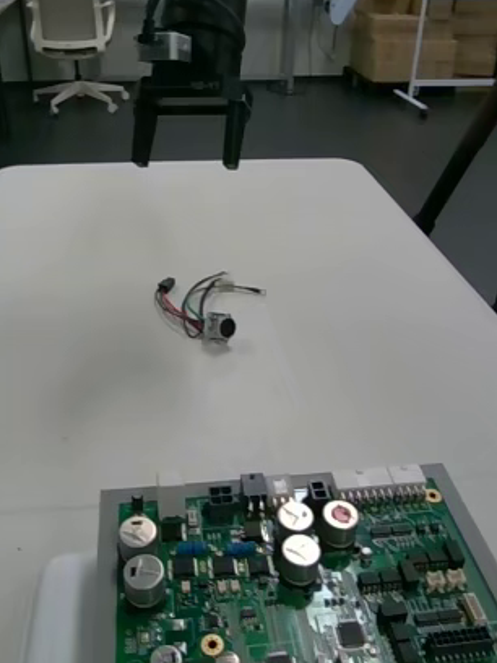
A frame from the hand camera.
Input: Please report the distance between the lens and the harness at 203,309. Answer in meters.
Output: 0.785
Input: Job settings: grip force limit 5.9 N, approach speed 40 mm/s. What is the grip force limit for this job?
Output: The grip force limit is 5.9 N.
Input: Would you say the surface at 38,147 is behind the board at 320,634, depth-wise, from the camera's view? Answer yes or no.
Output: yes
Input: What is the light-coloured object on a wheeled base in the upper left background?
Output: It is an office chair.
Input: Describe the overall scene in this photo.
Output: A white table with rounded corners holds a green circuit board in the foreground and a small part with coloured wires near the middle. A black two-fingered gripper hangs over the far side of the table. Behind it are a dark floor, a white office chair and some stacked cardboard boxes.
